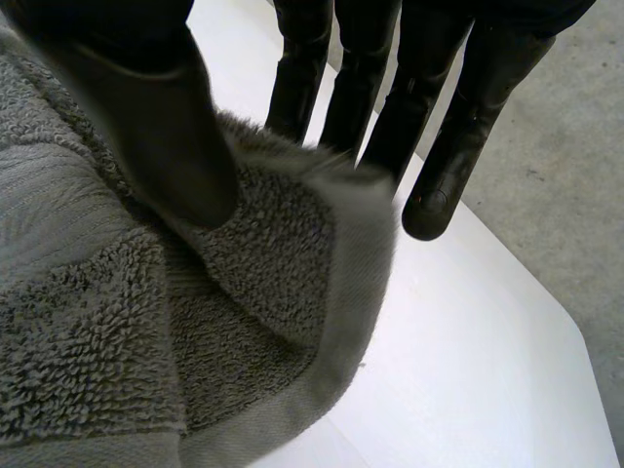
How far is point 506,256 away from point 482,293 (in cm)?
21.6

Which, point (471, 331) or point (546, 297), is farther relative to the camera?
point (546, 297)

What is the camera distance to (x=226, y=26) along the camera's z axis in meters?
0.49

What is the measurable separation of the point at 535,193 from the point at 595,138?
4.14 inches

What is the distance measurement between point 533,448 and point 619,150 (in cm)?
45.5

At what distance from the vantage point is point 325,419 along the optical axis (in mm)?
183

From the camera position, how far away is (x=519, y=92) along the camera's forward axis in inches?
22.35

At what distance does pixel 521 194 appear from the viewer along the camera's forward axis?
0.60 meters

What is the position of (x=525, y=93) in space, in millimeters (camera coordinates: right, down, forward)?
(321, -205, 565)

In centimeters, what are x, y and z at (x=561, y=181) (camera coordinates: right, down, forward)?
(38.2, -7.4, 57.6)

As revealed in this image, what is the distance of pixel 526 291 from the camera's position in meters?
0.54

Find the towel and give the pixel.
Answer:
(98,323)

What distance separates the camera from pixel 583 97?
53.5cm

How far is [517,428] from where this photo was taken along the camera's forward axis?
0.953 feet

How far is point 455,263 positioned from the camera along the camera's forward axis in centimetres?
42.4

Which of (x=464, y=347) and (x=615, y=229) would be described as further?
(x=615, y=229)

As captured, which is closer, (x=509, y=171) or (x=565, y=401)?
(x=565, y=401)

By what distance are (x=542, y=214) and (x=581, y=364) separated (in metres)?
0.23
